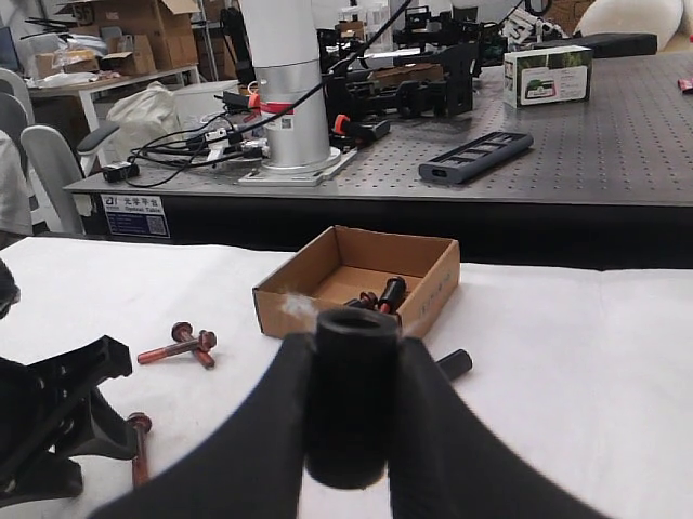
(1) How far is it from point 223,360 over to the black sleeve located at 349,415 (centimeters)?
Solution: 39.6
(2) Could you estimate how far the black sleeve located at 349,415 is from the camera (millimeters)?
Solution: 104
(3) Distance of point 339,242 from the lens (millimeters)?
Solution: 606
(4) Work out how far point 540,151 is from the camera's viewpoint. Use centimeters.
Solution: 76.3
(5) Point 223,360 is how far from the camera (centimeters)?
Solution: 47.4
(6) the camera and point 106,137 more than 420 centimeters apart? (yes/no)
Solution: no
